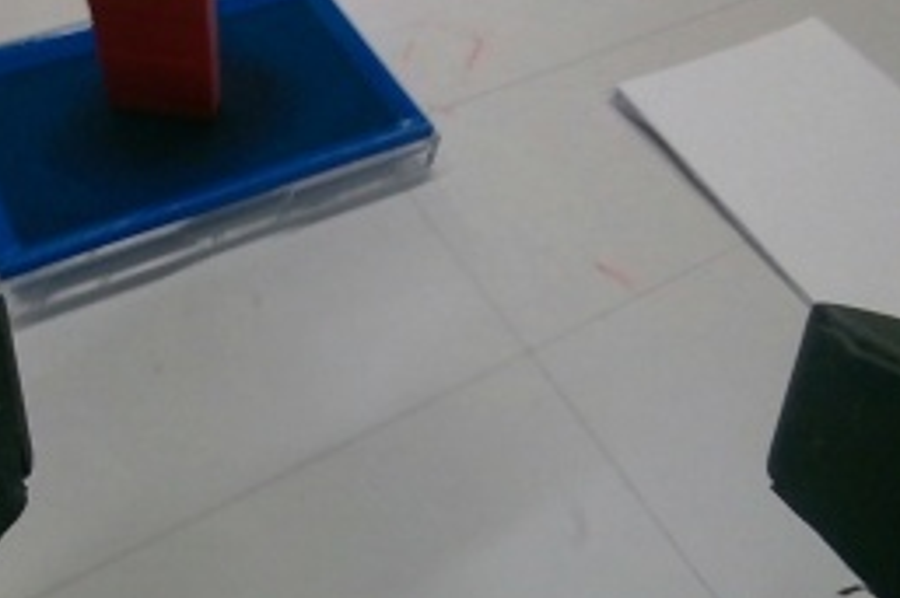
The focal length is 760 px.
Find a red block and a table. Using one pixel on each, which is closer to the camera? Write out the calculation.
Red block: at (152, 36), depth ~ 20.2 cm
Table: at (446, 47), depth ~ 27.2 cm
Compare the depths: 20.2 < 27.2
Closer: red block
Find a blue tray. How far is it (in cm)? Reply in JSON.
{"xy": [173, 145], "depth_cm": 21.9}
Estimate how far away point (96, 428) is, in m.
0.190
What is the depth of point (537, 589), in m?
0.181
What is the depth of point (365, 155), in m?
0.223
